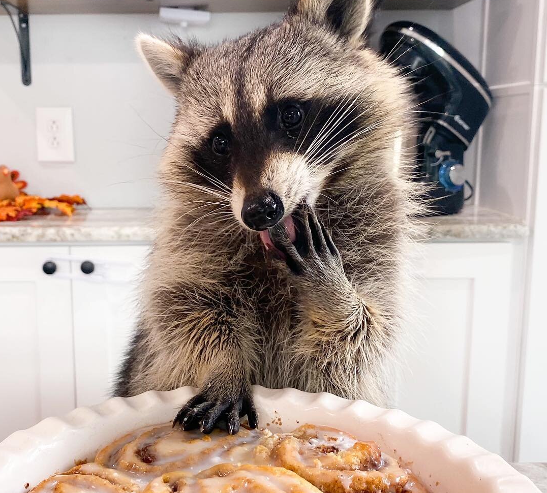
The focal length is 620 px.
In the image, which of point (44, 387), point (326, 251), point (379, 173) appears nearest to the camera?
point (326, 251)

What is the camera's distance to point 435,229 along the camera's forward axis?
79.1 inches

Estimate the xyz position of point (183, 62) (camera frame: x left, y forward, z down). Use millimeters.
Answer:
(194, 1326, -394)

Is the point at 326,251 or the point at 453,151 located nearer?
the point at 326,251

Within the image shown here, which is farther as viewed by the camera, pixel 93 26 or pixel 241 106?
pixel 93 26

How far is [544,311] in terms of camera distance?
2.09 metres

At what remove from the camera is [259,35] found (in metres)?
1.24

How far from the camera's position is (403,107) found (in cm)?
122

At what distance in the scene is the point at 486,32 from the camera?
2462 mm

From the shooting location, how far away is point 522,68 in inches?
84.3

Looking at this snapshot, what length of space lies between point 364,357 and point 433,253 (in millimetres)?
1017

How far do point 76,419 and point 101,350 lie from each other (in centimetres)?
132

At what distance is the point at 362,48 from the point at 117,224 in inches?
43.7

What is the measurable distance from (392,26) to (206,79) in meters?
1.08

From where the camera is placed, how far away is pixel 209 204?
3.92ft

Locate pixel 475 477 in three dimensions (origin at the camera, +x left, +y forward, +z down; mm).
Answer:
(-228, 704, 261)

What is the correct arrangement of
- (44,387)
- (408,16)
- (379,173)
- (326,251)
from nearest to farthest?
(326,251)
(379,173)
(44,387)
(408,16)

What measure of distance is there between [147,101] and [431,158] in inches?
45.1

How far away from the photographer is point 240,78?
114 centimetres

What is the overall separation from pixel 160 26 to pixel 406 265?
167cm

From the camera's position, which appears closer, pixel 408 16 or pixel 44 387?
pixel 44 387

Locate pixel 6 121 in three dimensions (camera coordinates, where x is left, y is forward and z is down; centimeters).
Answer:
(109, 248, -51)

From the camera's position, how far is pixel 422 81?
2.04 m
